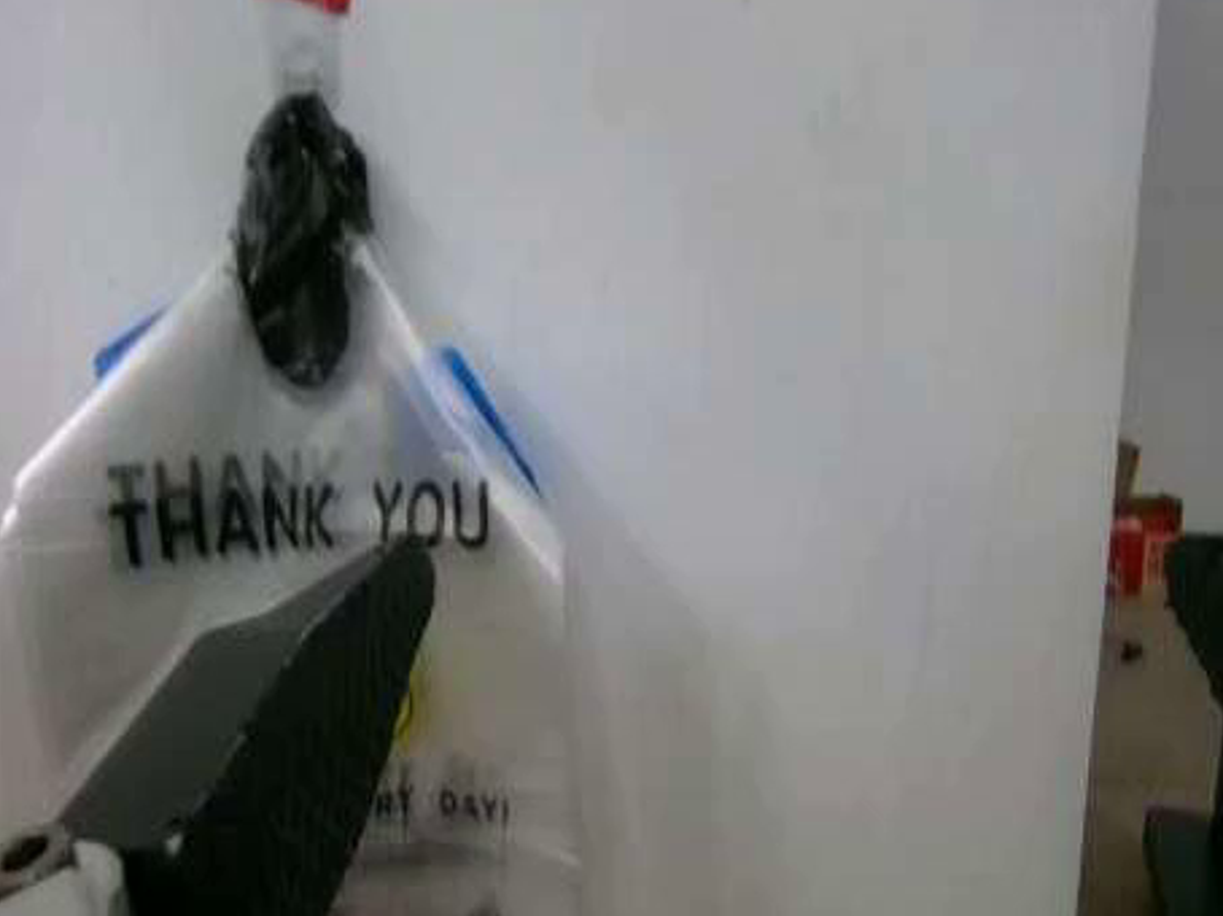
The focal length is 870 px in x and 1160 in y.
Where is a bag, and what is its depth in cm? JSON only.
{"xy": [276, 427], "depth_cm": 52.2}
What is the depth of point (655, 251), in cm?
53.5
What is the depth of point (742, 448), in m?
0.554
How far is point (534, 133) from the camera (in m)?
0.524
